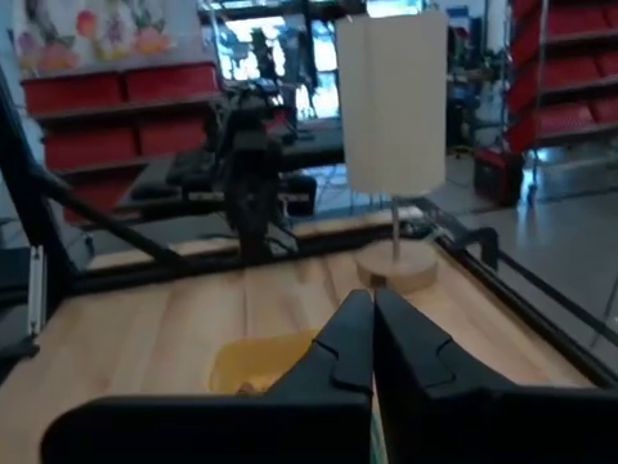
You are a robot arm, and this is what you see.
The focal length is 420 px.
Is pixel 397,59 nearer than 1.3m to the camera or not? (Y/N) Answer: Y.
What's the depth of pixel 375,218 in this frame? Answer: 0.959m.
How far away does pixel 392,83 sit from the point where this was shot? Answer: 0.560m.
Please tell me the depth of pixel 385,93 as seen from the camera. Answer: 0.564m.
Please estimate how far pixel 337,348 lies from pixel 294,157. Answer: 1.053m.
Between pixel 97,182 and pixel 294,157, which is further from where the shot was taken? Answer: Pixel 97,182.
Give the depth of pixel 337,348 relative to the camera. Answer: 0.072m.
